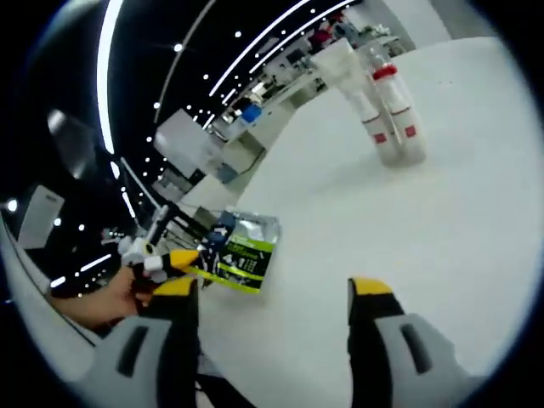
Please report the distance between the lens and the point at 229,67. Answer in a sentence.
Answer:
I'd estimate 3.94 m.
Depth to the point at 265,80, please. Answer in a sentence.
Answer:
The point at 265,80 sits about 4.78 m away.
Going by depth from the camera, is the point at 396,142 the nearer one relative to the point at 206,80?
Answer:
Yes
